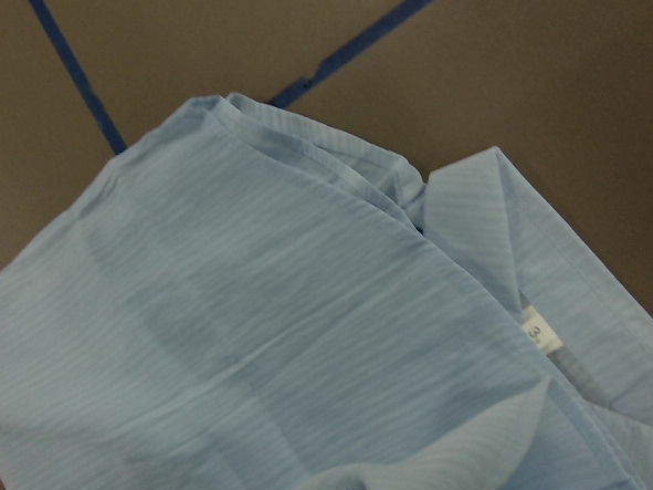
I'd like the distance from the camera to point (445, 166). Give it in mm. 279 mm.
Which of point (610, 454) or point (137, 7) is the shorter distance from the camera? Point (610, 454).
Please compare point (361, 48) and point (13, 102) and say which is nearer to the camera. Point (361, 48).
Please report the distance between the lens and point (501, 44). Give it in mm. 275 mm.
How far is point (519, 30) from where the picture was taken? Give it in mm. 273 mm.
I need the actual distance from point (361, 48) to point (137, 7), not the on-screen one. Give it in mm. 152 mm.
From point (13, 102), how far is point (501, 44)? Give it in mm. 320 mm.
